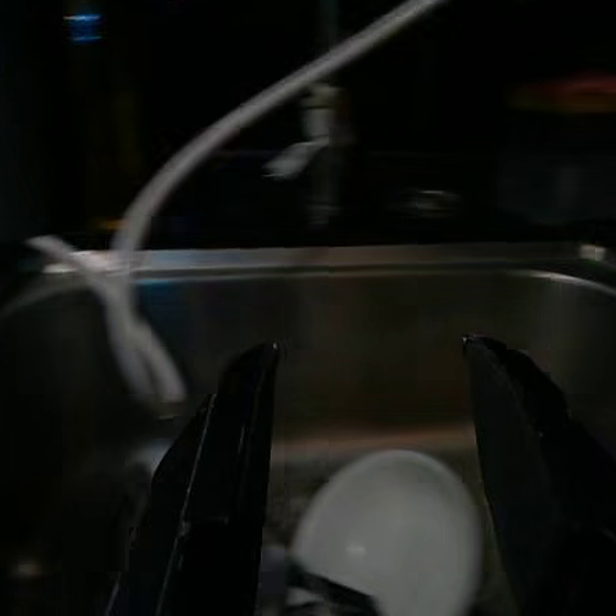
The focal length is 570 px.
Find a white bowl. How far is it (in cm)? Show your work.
Position in the image: (391, 532)
Endpoints: (324, 486), (479, 579)
Span in pixels = √((479 - 324)² + (579 - 486)²) = 181 px
True span ≈ 13.7 cm
Depth = focal length × true span / span in pixels = 570 × 13.7 / 181 = 43.1 cm
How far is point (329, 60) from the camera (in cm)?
38.2
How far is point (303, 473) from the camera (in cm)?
52.1
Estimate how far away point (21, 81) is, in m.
0.415
